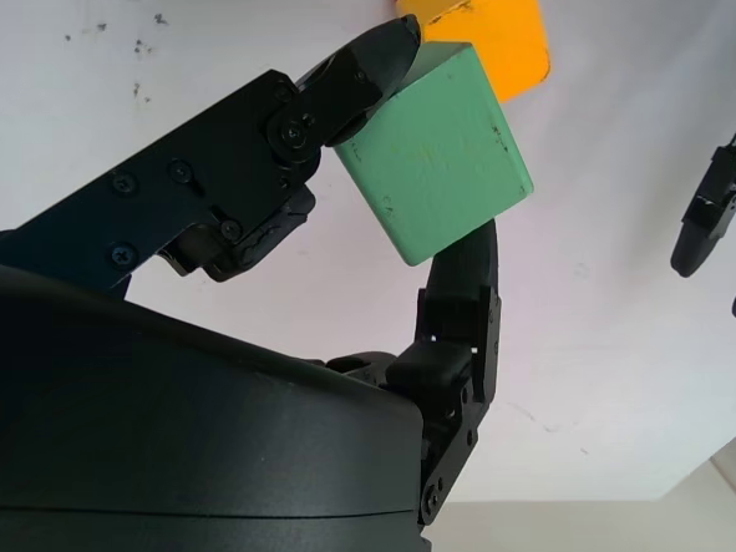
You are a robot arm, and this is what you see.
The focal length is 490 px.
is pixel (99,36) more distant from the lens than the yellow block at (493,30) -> yes
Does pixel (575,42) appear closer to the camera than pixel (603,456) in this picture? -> yes
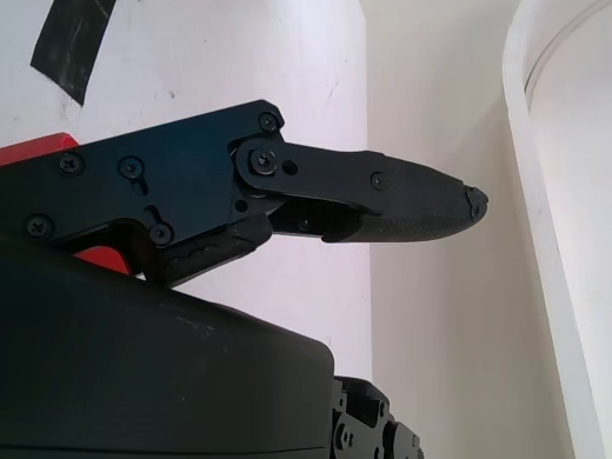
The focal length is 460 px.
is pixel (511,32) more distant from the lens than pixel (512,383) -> yes
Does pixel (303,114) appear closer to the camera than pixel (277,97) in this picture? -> no
